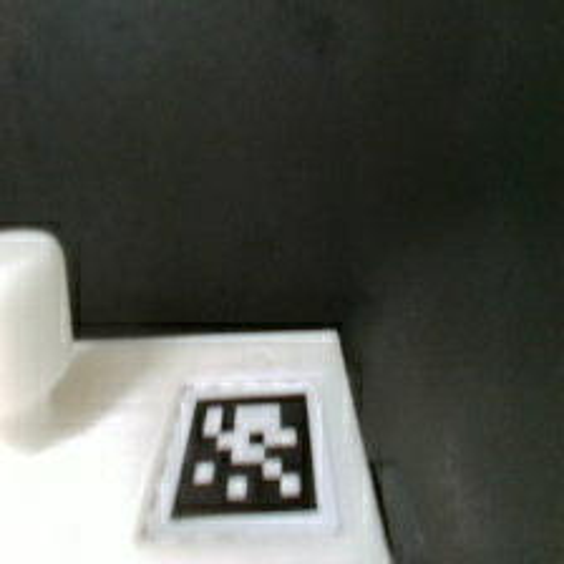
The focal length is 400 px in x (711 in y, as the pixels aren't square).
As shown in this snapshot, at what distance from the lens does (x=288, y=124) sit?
0.092m

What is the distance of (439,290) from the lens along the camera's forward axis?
0.098m

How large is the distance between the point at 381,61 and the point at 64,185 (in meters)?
0.075

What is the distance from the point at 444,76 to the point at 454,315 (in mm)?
33

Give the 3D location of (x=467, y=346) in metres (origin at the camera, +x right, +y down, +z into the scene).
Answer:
(0.045, 0.010, 0.100)

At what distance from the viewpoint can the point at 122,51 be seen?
89 millimetres

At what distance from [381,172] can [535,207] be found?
37 mm

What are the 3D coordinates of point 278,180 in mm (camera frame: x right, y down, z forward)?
(-2, -13, 93)

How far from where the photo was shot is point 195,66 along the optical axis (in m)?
0.089

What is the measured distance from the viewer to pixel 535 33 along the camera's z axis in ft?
0.292

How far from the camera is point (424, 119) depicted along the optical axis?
9.2 centimetres

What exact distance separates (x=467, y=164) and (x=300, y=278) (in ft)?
0.137

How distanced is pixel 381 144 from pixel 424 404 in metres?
0.040

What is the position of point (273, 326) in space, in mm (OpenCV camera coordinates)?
(-3, 7, 99)

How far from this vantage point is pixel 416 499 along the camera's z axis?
10.7 cm

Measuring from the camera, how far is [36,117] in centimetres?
9.1

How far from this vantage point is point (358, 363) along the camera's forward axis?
10.1cm

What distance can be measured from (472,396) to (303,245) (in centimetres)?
4.9
